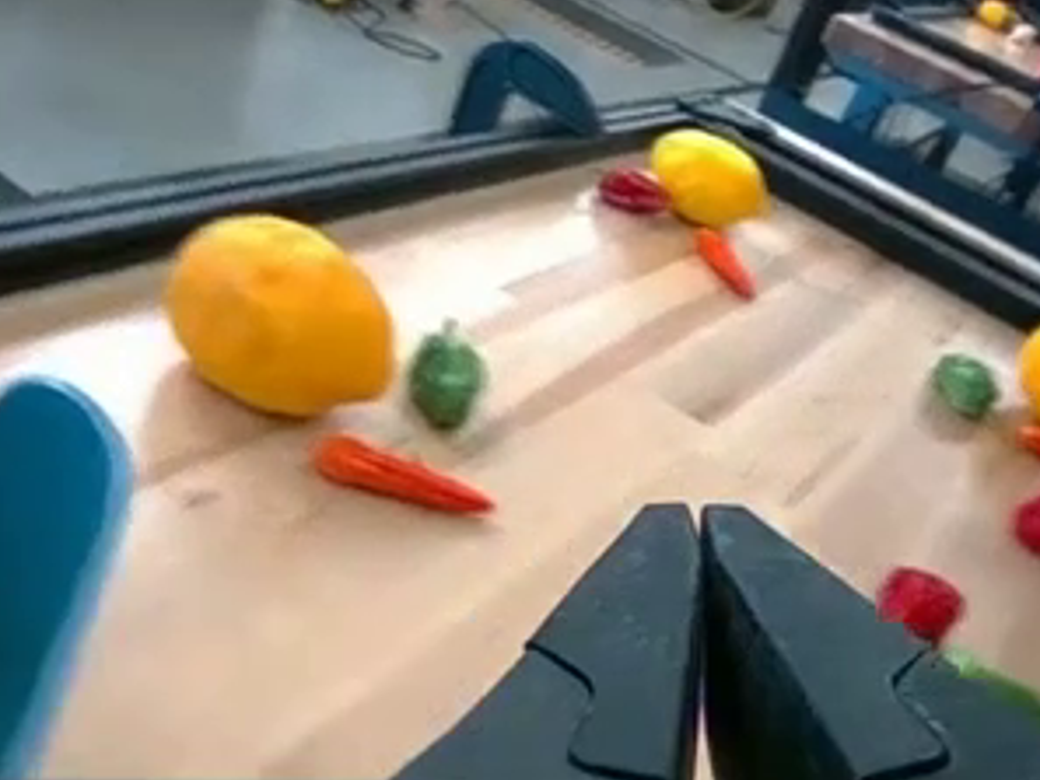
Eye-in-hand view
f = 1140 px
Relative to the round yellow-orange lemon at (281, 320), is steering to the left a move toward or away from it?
Toward
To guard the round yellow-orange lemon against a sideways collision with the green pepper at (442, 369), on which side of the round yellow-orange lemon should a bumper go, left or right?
Right
